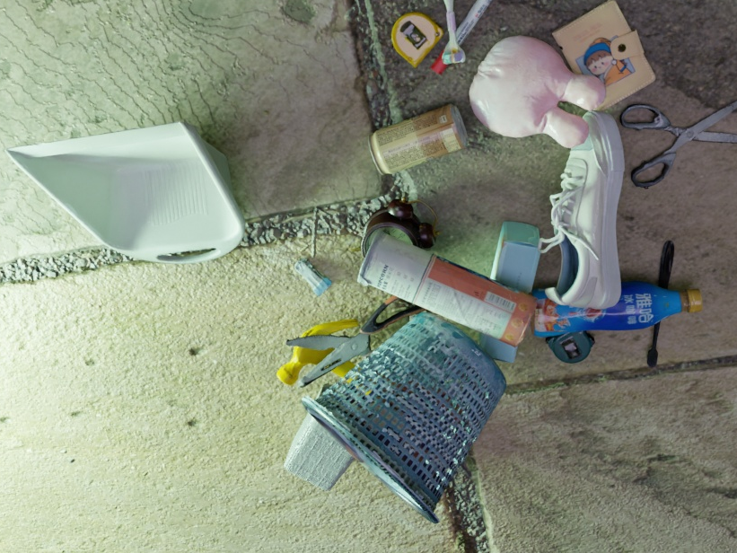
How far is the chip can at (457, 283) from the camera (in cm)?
102.2
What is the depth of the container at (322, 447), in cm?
119.6
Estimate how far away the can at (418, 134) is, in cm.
103.4
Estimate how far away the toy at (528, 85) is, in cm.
98.5
